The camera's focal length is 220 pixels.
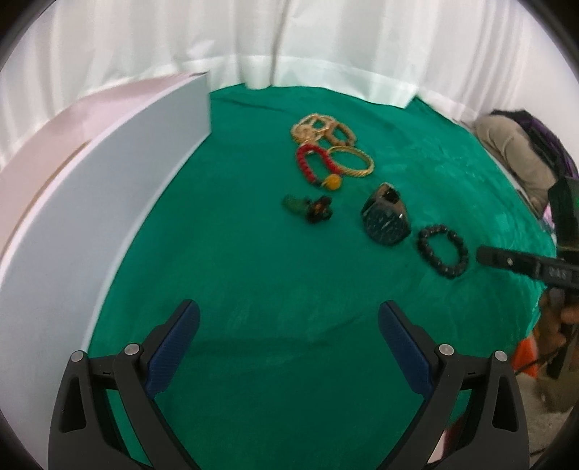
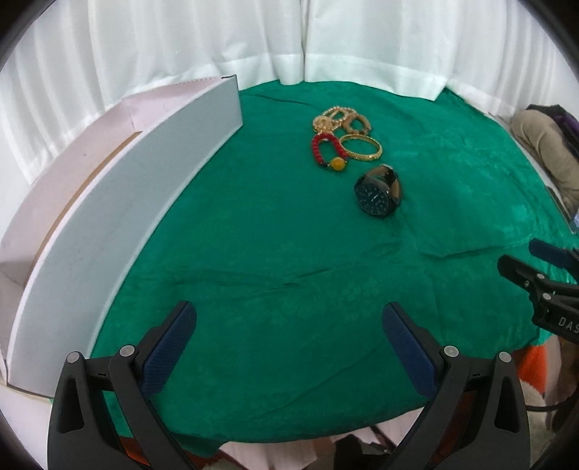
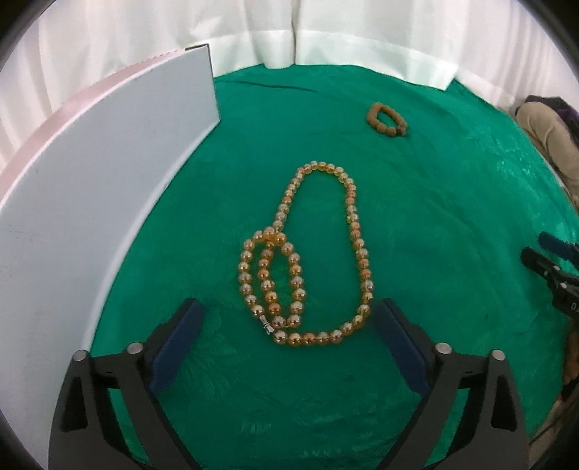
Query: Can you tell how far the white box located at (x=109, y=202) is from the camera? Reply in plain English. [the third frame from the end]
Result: Depth: 0.132 m.
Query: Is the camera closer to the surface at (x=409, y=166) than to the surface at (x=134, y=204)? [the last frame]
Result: nope
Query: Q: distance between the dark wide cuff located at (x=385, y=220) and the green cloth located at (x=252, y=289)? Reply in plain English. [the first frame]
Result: About 0.128 m, straight-line.
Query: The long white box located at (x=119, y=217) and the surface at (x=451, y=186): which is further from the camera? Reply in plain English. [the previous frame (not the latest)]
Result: The surface at (x=451, y=186) is deeper.
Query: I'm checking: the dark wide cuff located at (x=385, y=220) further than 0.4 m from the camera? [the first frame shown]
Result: nope
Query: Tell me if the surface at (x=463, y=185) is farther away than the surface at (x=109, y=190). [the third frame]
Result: yep
